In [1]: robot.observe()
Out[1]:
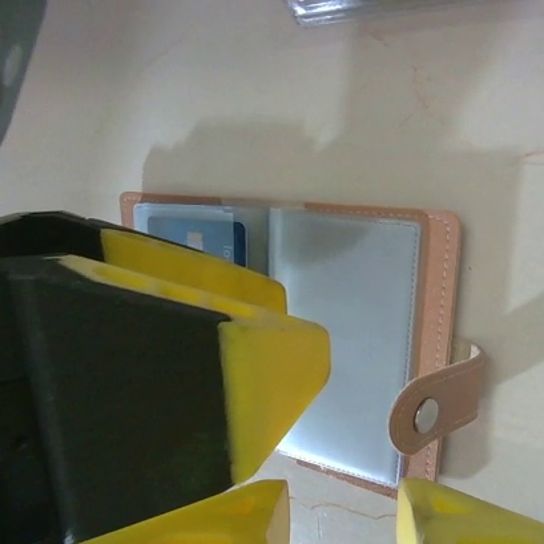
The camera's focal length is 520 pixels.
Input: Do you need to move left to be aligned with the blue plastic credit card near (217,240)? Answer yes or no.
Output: yes
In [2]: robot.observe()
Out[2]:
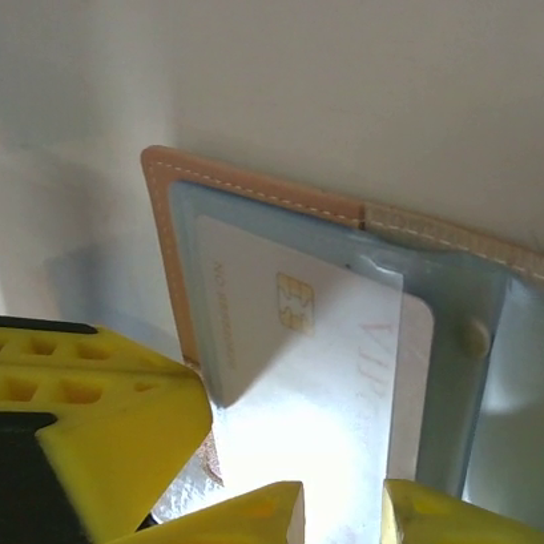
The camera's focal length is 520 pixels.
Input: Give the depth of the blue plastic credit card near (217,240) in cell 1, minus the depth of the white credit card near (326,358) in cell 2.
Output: 11.0 centimetres
